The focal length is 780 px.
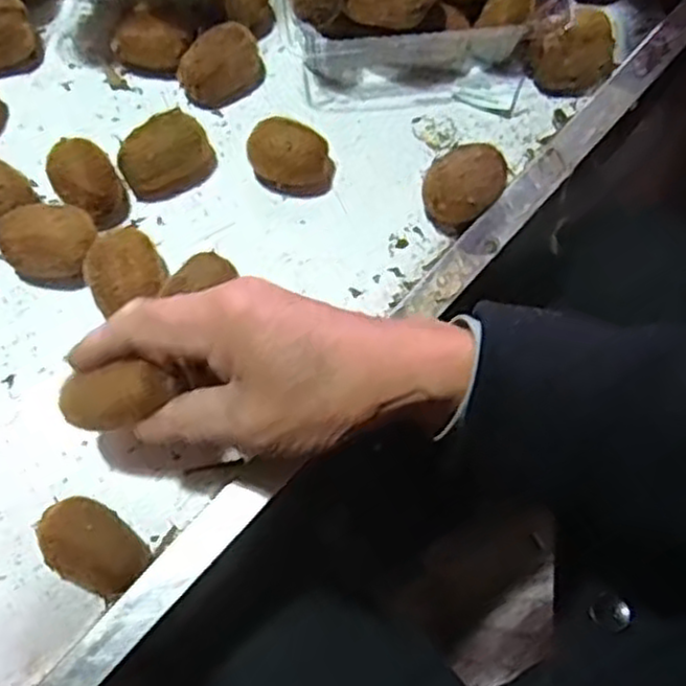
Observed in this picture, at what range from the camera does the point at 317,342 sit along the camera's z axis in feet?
1.054

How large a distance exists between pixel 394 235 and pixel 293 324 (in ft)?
0.531

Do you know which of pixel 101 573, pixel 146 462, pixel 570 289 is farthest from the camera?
pixel 570 289

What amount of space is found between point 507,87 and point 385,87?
0.251 feet

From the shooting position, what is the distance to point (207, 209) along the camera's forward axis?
1.522ft

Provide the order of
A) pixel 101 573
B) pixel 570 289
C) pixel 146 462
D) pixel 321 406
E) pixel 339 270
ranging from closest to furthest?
pixel 321 406, pixel 101 573, pixel 146 462, pixel 339 270, pixel 570 289

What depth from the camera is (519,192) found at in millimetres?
452

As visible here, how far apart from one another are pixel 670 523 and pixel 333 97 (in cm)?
31.6

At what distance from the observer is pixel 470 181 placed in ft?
1.441

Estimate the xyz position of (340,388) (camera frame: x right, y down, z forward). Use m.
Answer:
(-0.001, 0.019, 0.317)

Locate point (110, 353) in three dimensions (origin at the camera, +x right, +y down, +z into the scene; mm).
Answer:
(-103, 5, 340)

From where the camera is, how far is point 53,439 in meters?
0.415

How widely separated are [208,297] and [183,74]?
0.210 m

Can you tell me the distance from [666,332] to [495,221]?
13.3 cm

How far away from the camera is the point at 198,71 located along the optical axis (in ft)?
1.539

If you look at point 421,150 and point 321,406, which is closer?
point 321,406

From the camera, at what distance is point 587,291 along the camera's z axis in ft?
1.713

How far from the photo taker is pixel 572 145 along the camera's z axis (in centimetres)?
46.4

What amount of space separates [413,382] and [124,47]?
0.293 metres

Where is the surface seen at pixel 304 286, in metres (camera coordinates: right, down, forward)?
(-0.022, -0.033, 0.449)

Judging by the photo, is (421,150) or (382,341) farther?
(421,150)

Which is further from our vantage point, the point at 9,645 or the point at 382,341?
the point at 9,645

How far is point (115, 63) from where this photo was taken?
49.3cm
